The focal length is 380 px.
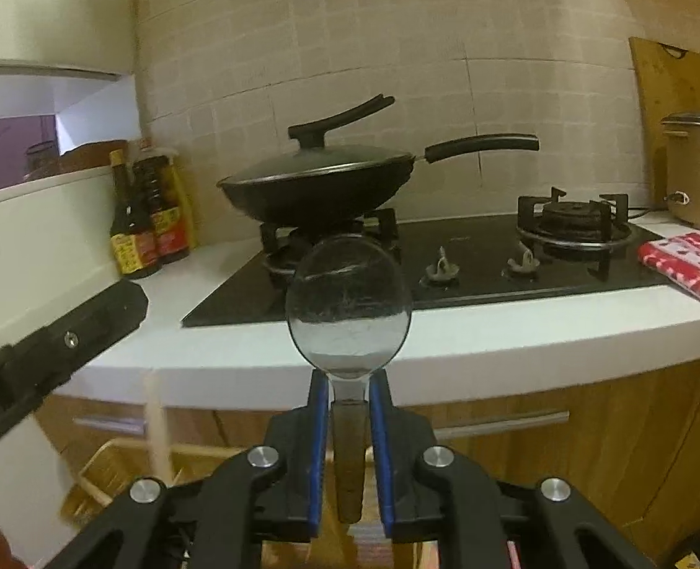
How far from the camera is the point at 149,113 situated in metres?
0.83

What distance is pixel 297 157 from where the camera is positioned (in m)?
0.53

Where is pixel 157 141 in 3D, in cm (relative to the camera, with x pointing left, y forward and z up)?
(49.9, 85.2, 37.3)

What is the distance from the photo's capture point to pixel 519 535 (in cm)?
6.0

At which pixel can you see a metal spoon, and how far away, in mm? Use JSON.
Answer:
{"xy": [349, 305], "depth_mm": 116}

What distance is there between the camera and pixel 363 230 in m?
0.61

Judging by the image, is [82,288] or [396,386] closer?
[396,386]

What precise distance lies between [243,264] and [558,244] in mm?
536

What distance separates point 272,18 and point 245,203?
1.794ft

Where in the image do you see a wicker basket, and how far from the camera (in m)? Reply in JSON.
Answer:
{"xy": [101, 485], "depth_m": 0.166}

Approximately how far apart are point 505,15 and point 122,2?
96.4cm

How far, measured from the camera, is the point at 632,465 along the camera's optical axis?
356 mm

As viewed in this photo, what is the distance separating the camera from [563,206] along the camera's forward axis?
56.1 cm

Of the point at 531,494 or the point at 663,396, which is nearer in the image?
the point at 531,494

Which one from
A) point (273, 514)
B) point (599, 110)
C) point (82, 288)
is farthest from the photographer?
point (599, 110)

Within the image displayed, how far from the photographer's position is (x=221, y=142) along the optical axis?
0.84 metres

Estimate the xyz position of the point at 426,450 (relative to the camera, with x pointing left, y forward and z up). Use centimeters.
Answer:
(-1.7, 7.9, -3.7)

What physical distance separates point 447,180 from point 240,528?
0.85m

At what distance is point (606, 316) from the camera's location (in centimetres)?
30.7
